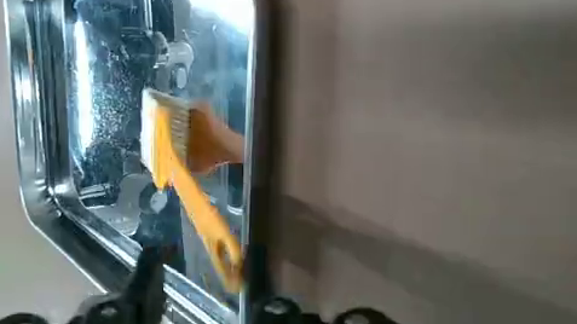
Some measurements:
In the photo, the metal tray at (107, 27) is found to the left of the gripper.
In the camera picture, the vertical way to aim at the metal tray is up.
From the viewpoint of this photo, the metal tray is 0.294 metres away.
